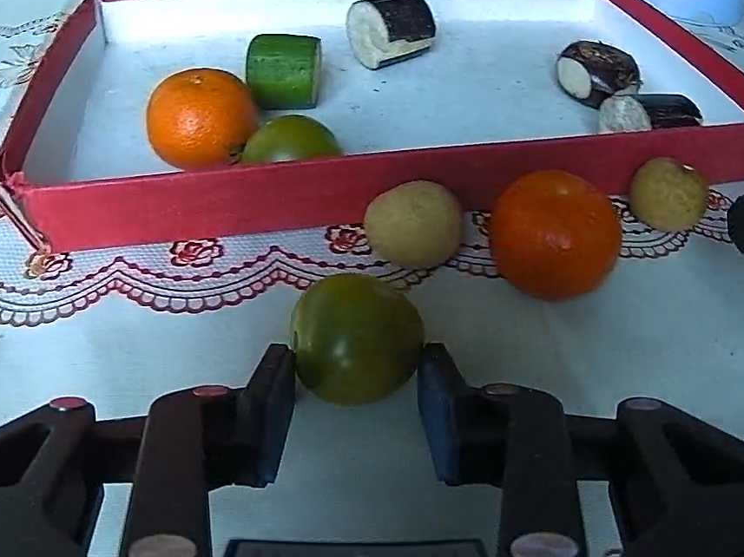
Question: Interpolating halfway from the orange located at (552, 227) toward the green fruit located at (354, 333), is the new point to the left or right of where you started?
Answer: left

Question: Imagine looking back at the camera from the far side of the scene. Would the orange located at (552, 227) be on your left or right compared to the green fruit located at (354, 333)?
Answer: left

